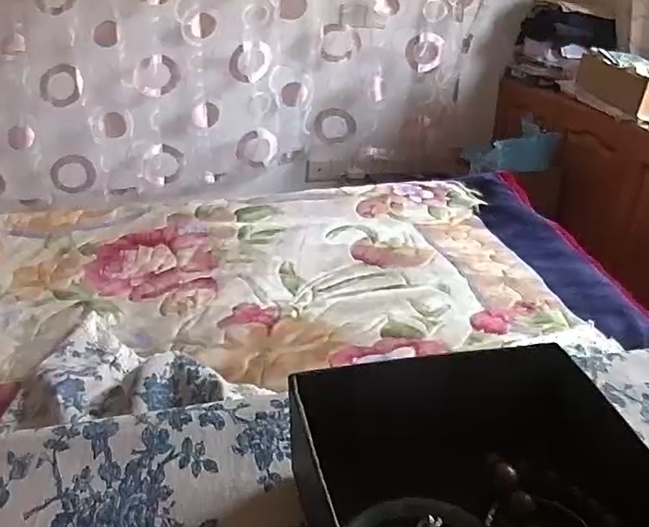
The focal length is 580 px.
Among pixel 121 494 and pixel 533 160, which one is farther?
pixel 533 160

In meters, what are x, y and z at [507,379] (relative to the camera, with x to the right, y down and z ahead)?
(0.083, 0.050, 0.248)

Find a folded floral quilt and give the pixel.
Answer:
[222,286]

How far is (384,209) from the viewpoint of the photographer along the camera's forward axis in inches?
52.25

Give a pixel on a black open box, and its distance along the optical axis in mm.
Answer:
[532, 390], 251 mm

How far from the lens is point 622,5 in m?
1.837

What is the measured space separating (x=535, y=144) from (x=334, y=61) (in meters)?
0.747

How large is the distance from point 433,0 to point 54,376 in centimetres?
183.4

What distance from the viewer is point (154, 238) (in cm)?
118.5

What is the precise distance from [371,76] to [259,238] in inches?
43.41

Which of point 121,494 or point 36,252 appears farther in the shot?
point 36,252

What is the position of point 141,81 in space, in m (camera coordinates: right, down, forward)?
(-0.618, -0.645, 1.842)

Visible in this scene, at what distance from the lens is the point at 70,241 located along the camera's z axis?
3.871 ft

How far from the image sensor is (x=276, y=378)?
0.746 m

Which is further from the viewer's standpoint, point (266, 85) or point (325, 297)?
point (266, 85)

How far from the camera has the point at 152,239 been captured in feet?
3.883

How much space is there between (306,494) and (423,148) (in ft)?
6.811

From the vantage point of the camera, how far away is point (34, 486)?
242mm

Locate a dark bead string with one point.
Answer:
(522,493)

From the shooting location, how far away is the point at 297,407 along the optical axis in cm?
21.3
